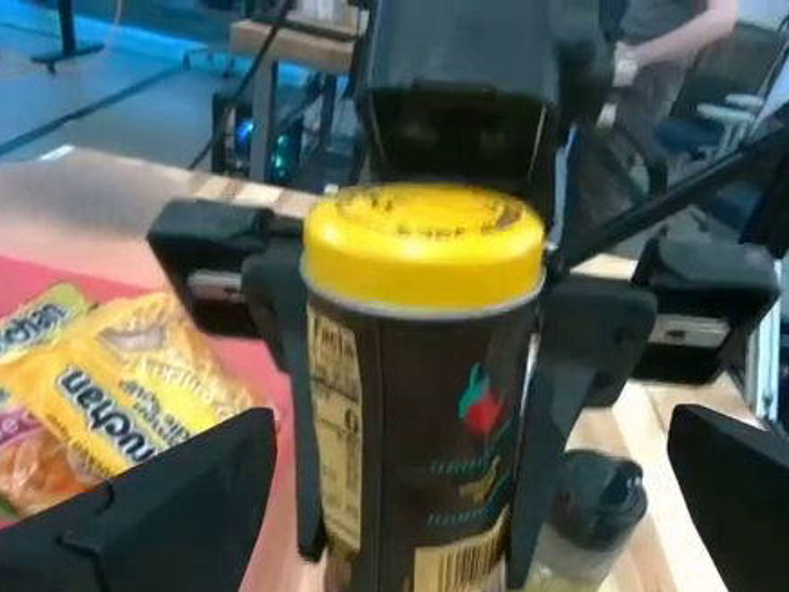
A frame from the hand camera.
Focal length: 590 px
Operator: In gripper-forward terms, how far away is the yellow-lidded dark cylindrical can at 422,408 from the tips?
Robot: Something like 0.6 cm.
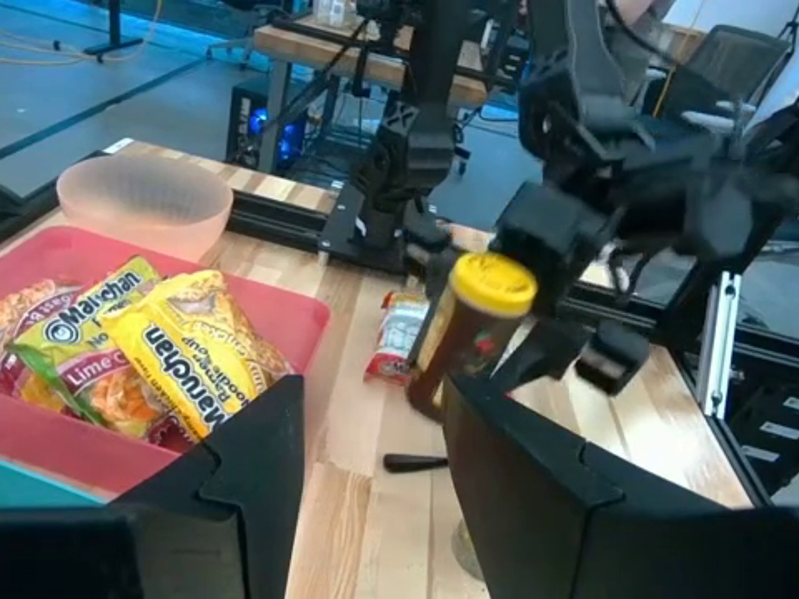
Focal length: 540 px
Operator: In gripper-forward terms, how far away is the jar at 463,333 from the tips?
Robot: Something like 19.5 cm.
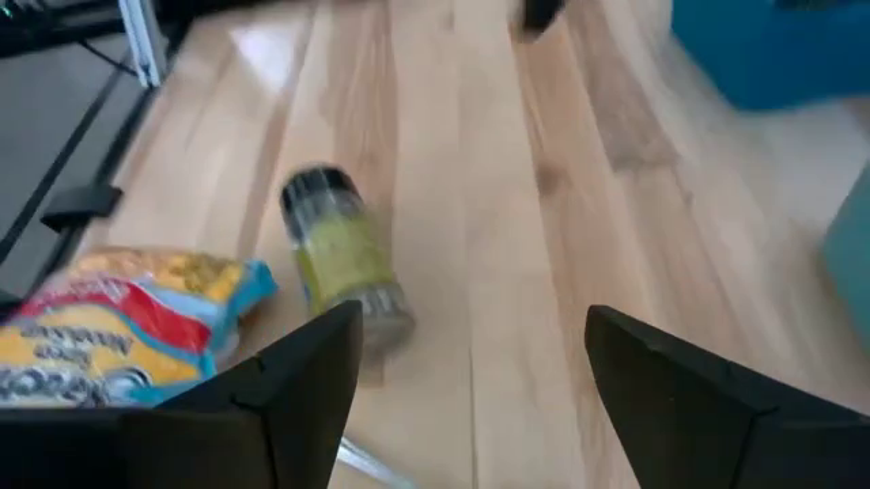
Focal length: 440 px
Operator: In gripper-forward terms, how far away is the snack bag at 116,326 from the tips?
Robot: Something like 8.3 cm.
